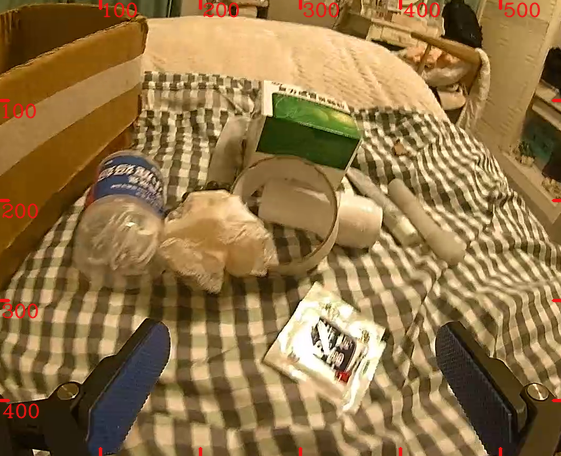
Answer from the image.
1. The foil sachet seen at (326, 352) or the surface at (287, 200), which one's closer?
the foil sachet seen at (326, 352)
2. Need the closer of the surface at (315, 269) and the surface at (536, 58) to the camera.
the surface at (315, 269)
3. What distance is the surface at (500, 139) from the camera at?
approx. 77.1 inches
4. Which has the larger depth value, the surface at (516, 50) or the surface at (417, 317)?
the surface at (516, 50)
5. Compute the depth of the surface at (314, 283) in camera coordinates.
approx. 8.8 inches
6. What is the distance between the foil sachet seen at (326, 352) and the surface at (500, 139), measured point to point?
approx. 98.8 inches
